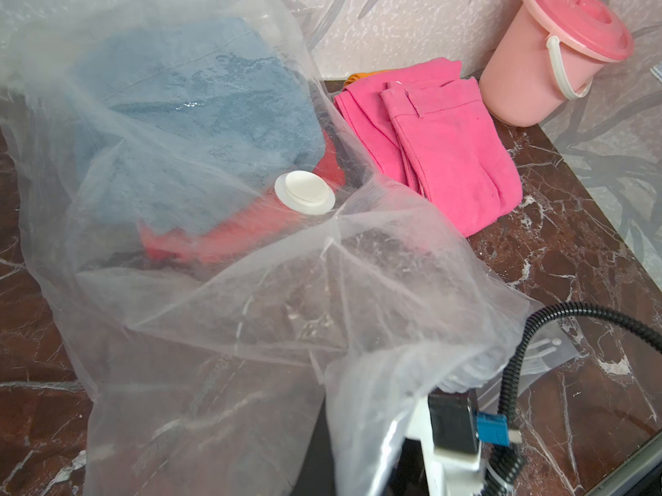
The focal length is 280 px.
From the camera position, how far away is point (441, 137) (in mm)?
404

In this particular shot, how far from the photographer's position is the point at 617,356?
0.426 m

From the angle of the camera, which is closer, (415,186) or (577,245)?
(415,186)

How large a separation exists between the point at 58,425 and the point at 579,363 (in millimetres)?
645

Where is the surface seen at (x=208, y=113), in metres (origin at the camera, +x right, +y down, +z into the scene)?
(-0.135, -0.141, 0.313)

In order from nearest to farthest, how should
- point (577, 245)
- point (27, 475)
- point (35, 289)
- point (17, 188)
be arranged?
point (27, 475) < point (35, 289) < point (17, 188) < point (577, 245)

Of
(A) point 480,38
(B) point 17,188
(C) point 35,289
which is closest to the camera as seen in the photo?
(C) point 35,289

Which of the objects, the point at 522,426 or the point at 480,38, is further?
the point at 480,38

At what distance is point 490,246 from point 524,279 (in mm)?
73

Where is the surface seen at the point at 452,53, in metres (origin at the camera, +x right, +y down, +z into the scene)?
(0.283, -0.422, 0.632)

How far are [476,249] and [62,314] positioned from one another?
1.797 ft

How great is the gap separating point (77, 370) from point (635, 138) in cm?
96.1

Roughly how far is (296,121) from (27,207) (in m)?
0.322

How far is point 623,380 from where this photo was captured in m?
0.411

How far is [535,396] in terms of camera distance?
0.372 metres

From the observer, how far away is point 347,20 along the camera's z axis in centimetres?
50.2

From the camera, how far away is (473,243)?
18.16 inches

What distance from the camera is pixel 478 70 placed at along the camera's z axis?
69.6 centimetres

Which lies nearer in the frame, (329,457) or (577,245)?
(329,457)

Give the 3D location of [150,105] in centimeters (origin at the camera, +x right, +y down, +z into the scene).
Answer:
(-18.9, -14.0, 29.8)

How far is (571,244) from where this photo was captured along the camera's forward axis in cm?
50.9

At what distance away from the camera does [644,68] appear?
509mm

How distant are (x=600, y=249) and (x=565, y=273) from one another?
0.124 metres
